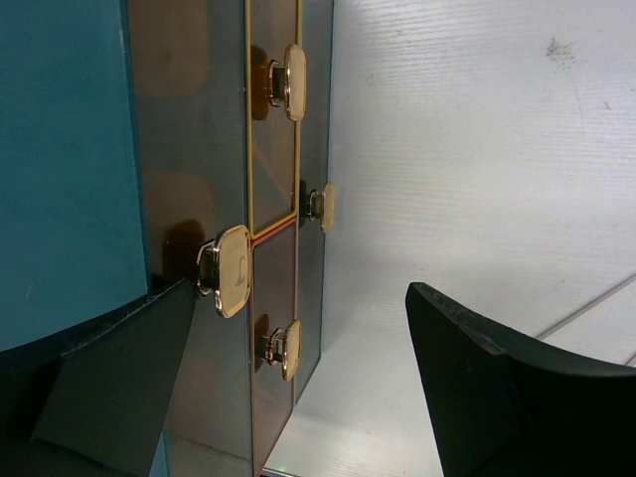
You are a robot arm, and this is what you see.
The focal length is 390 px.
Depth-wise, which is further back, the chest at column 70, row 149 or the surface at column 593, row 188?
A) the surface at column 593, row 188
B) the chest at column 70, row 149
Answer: A) the surface at column 593, row 188
